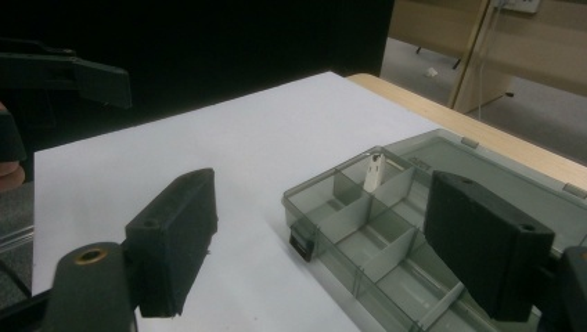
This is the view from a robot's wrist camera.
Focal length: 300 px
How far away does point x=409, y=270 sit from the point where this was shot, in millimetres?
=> About 254 mm.
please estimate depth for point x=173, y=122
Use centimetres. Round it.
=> The depth is 46 cm.
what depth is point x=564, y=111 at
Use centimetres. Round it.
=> About 171 cm from the camera.
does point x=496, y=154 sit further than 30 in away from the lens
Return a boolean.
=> False
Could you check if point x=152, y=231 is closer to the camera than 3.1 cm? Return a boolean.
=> False
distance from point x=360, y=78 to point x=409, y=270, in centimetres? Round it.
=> It's about 46 cm.
